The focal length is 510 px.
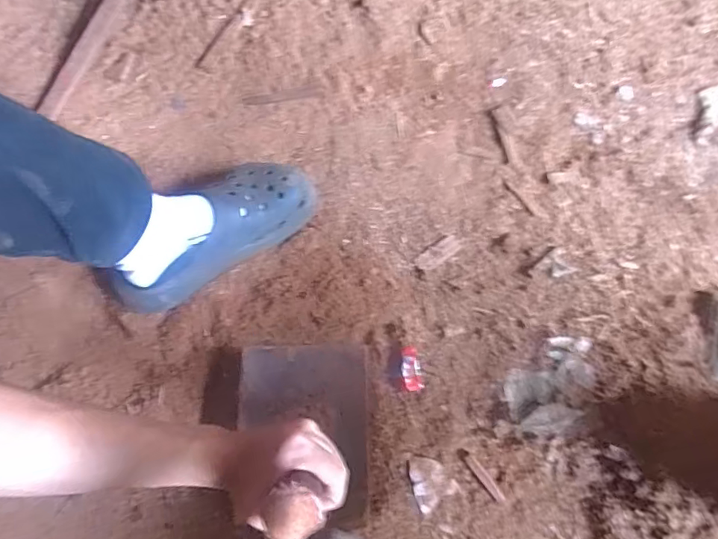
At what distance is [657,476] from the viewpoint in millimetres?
549

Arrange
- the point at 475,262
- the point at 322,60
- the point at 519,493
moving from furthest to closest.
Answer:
1. the point at 322,60
2. the point at 475,262
3. the point at 519,493

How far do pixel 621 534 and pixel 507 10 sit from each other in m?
0.694

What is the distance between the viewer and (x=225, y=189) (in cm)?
60.1

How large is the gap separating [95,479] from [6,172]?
22.4 centimetres

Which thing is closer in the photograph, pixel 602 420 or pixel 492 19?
pixel 602 420

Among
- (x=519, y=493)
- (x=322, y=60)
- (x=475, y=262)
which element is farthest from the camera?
(x=322, y=60)

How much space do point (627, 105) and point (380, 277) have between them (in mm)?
438

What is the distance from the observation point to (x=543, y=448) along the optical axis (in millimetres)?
580

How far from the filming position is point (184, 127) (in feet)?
2.263

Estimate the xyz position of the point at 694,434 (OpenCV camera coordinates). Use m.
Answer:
(0.360, 0.177, 0.549)

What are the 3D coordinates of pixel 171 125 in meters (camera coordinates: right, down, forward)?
(-0.254, -0.194, 0.692)

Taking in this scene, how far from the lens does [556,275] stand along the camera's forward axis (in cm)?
64.1

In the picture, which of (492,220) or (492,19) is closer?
(492,220)

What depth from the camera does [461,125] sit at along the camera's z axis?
71.4 centimetres

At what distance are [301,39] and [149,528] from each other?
0.656 m

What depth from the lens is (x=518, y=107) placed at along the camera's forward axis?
716 mm

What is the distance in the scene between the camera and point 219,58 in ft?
2.360

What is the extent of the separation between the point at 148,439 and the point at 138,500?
0.837ft

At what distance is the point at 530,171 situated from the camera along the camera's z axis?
2.282 ft

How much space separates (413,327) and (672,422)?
30.1cm

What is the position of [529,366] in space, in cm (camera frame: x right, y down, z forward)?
(20.1, 11.5, 60.3)

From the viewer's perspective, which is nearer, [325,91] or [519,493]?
[519,493]
